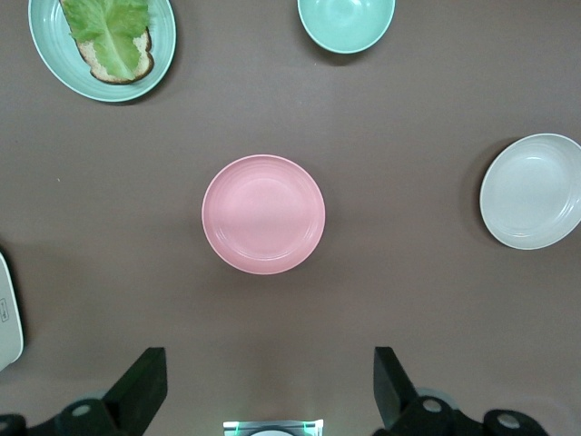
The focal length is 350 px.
Input: At what distance from the camera does pixel (348, 84) appear in mm? Tell me briefly.
Output: Pixel (348, 84) sits about 547 mm away.
Input: At what distance from the camera does pixel (454, 332) appear in mm? Tell me briefly.
Output: Pixel (454, 332) sits about 659 mm away.
Input: At what distance from the camera does pixel (429, 380) appear in mm? Tell me briefly.
Output: Pixel (429, 380) sits about 681 mm away.
Input: At what distance from the camera does pixel (323, 27) appear in mm? Tell me briefly.
Output: Pixel (323, 27) sits about 516 mm away.
Input: At what distance from the camera does pixel (5, 189) appear in mm? Tell me briefly.
Output: Pixel (5, 189) sits about 557 mm away.
Input: At what distance from the camera does pixel (424, 126) appear in mm? Tell me briefly.
Output: Pixel (424, 126) sits about 568 mm away.
